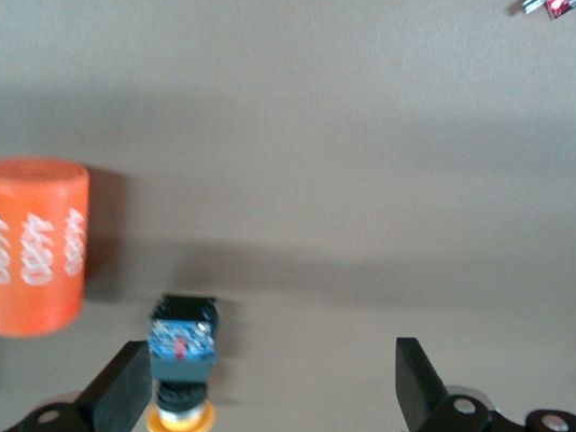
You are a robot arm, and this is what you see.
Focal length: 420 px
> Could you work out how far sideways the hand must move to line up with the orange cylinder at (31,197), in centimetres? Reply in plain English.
Roughly 11.5 cm to the left.
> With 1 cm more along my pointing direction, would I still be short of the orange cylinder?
Yes.
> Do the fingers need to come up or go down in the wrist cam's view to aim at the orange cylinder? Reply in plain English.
Up, toward the orange cylinder.
